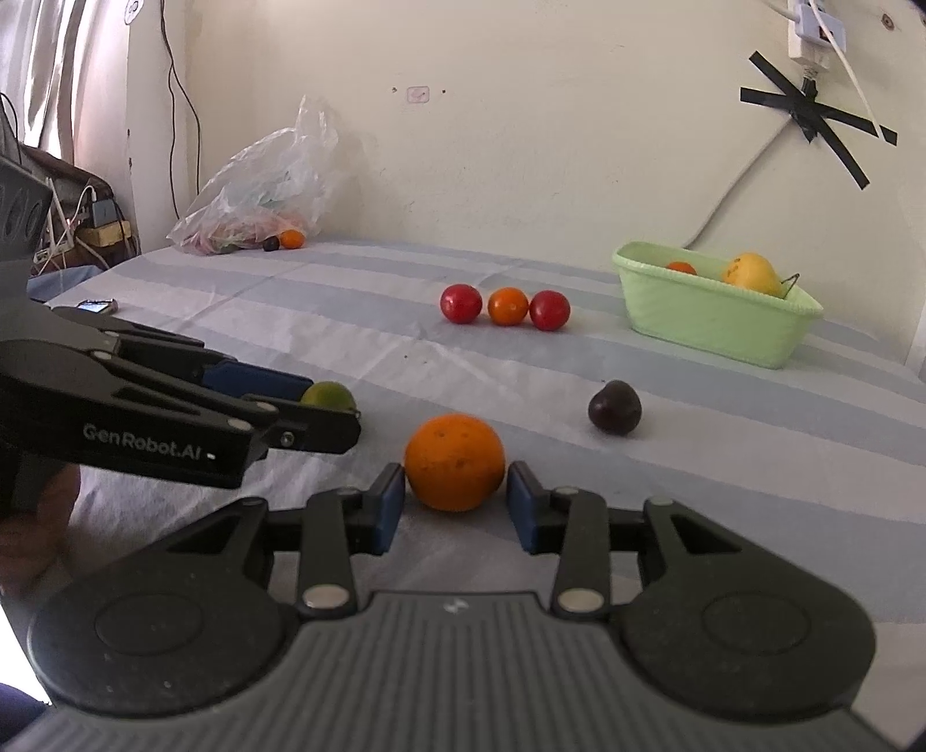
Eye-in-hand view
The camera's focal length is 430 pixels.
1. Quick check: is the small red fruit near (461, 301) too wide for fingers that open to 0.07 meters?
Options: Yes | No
No
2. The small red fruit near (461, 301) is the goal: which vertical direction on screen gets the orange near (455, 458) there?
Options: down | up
up
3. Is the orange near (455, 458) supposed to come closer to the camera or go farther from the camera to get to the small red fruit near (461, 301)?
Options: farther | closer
farther
